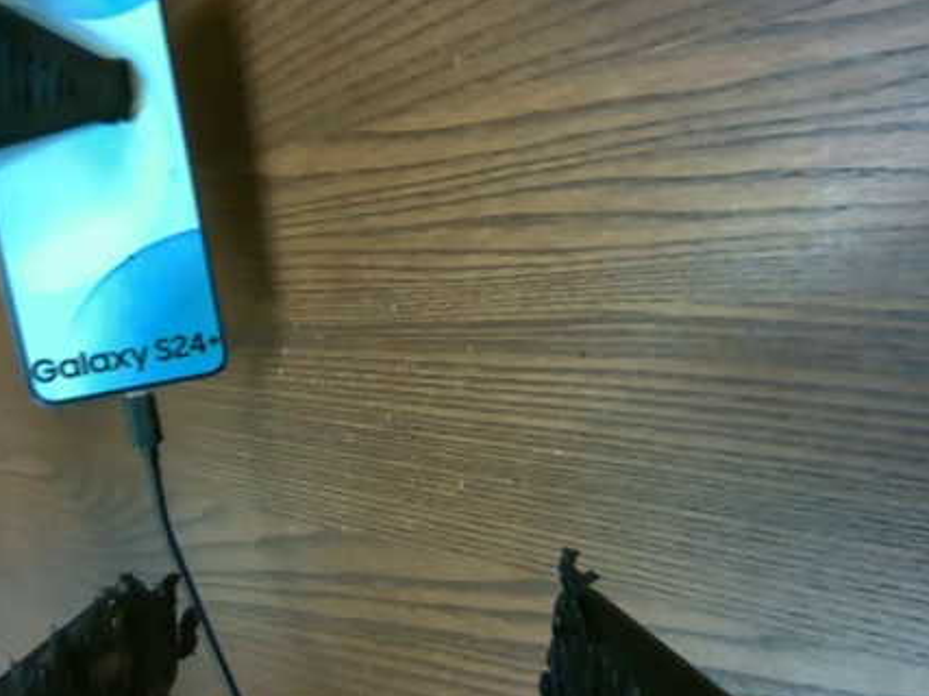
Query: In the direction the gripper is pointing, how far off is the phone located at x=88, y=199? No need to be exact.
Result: Approximately 19 centimetres.
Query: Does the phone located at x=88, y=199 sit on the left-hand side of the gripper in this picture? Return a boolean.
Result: true
